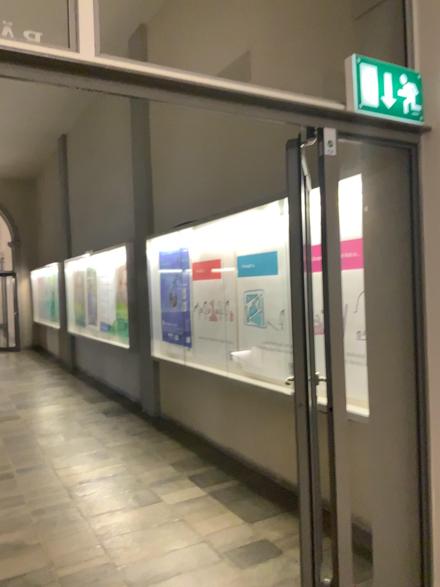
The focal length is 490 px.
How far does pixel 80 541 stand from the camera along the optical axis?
3.05 meters

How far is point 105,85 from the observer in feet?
4.33

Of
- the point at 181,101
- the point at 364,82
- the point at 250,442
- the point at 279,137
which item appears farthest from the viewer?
the point at 250,442

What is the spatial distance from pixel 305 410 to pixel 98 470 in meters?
2.95

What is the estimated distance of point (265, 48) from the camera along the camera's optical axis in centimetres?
385

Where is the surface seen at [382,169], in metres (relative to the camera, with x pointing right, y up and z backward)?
(0.72, 0.51, -2.15)

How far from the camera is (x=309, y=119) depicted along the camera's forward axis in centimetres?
170

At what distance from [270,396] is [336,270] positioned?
7.83 ft

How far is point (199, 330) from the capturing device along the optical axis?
16.1 feet

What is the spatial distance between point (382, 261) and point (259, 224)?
1.87 metres

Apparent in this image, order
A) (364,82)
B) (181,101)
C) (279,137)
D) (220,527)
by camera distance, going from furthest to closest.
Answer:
(279,137)
(220,527)
(364,82)
(181,101)

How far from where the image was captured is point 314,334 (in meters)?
2.35

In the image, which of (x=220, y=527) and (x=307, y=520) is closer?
(x=307, y=520)

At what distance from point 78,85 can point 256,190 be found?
279cm

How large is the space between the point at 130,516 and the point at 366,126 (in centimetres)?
291

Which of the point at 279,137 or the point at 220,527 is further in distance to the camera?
the point at 279,137

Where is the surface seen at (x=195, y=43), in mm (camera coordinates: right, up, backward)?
(-246, 2467, -4965)

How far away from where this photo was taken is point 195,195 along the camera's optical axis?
16.1 ft

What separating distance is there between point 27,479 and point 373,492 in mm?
3001

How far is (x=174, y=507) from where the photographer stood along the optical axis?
11.5 feet

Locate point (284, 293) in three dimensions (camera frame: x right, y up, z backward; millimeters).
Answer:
(489, -48, -3682)

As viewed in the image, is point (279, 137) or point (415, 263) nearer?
point (415, 263)

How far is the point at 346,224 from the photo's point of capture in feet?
9.61
